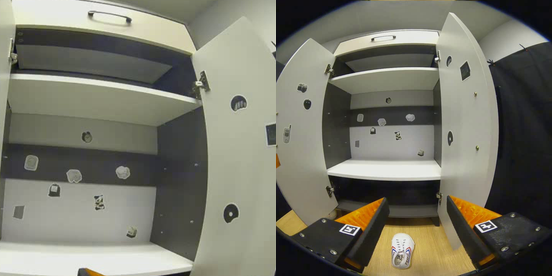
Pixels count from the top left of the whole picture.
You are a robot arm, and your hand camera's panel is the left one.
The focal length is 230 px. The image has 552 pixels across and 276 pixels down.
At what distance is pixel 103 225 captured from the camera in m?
0.596

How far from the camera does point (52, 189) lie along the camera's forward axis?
21.54 inches

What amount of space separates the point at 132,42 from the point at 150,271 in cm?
61.4

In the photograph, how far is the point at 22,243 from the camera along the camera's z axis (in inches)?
17.67

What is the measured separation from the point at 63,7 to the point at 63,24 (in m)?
0.098

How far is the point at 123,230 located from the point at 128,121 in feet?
1.195

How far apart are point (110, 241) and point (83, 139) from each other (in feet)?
1.118

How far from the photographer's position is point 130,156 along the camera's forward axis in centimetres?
68.3

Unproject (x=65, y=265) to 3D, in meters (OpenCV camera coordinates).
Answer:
(-0.116, 0.276, 0.363)

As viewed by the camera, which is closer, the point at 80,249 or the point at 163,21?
the point at 80,249

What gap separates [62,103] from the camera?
552 mm

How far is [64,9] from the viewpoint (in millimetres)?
531

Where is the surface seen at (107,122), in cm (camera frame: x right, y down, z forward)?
(-8.9, -5.1, 67.8)

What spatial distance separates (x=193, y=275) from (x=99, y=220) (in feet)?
1.036

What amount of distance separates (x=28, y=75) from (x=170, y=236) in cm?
56.2

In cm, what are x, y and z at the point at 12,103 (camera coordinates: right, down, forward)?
(-31.1, -11.0, 51.8)

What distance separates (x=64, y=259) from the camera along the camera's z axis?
0.397 metres

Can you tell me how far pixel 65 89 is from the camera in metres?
0.491

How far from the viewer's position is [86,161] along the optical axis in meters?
0.616
